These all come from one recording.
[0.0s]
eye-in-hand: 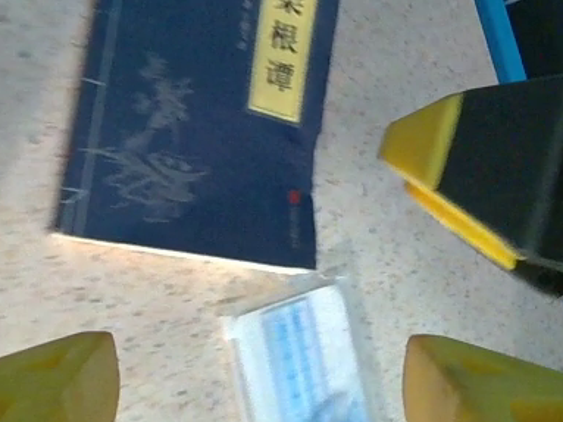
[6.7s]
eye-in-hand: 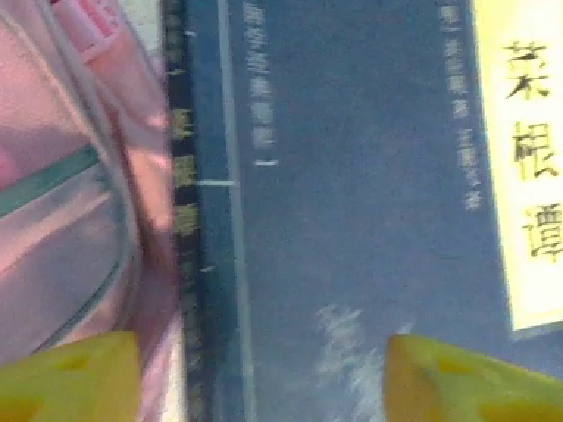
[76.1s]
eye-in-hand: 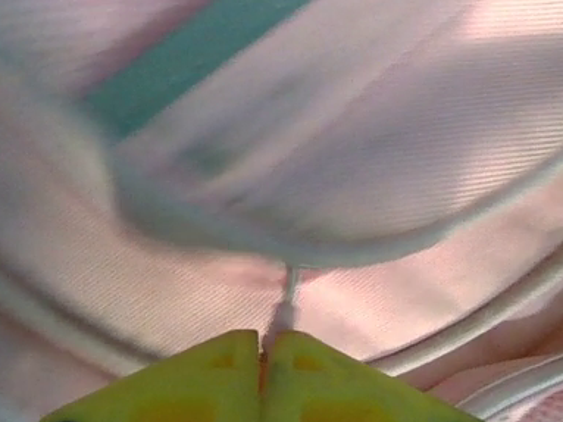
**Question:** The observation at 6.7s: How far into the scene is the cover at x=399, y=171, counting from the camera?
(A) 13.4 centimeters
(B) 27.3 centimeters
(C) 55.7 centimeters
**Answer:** (A)

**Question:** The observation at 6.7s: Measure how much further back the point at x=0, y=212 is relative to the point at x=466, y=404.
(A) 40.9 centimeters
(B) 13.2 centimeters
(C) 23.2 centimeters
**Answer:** (B)

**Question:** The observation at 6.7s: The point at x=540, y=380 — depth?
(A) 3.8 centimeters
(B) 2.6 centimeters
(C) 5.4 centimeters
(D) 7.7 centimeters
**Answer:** (D)

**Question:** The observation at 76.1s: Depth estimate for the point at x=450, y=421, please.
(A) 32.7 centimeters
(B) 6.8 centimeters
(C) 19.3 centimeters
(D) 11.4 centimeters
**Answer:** (B)

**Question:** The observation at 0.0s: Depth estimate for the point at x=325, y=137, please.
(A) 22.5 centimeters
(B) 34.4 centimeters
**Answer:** (B)

